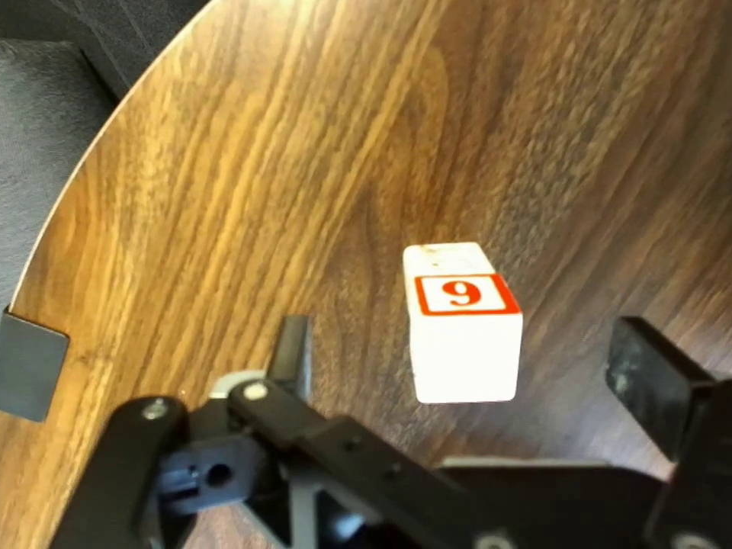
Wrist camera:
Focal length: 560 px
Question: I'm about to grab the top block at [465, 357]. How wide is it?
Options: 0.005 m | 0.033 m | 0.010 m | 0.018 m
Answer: 0.033 m

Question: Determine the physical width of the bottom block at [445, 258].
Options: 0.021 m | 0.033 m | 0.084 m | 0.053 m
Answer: 0.033 m

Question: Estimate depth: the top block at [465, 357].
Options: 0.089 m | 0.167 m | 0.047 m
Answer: 0.167 m

